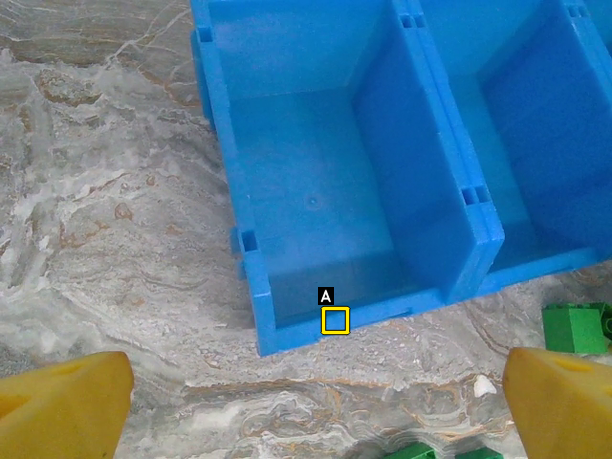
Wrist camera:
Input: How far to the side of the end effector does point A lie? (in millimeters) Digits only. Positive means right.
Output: 14
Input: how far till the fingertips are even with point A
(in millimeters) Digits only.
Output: 140
